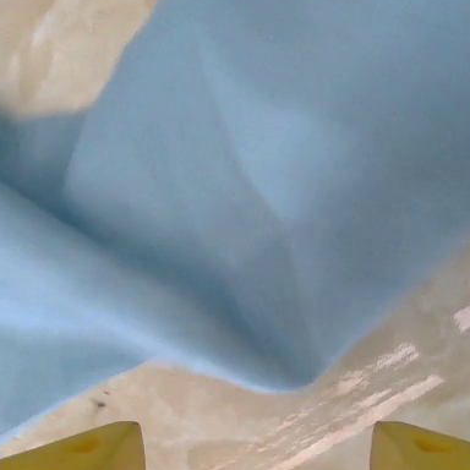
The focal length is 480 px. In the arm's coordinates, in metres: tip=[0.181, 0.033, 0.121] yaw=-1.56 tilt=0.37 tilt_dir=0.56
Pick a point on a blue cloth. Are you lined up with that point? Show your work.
Blue cloth: pixel (307, 130)
Going straight down, the gripper lands at: (308, 310)
Error right in the picture ≈ -0.001 m
Error up in the picture ≈ 0.074 m
Picture right, in the arm's axes = (cos(yaw), sin(yaw)) = (cos(-1.56), sin(-1.56)) = (0.011, -1.000)
Picture up, in the arm's axes = (-sin(yaw), cos(yaw)) = (1.000, 0.011)
Move = error right * picture right + error up * picture up = -0.001 * (0.011, -1.000) + 0.074 * (1.000, 0.011) = (0.074, 0.002) m
New position = tip + move = (0.181, 0.033) + (0.074, 0.002) = (0.255, 0.035) m
Length of the move = sqrt(0.074^2 + 0.002^2) = 0.074 m
Lined up (within 0.02 m)? 0.074 >= 0.02, so no
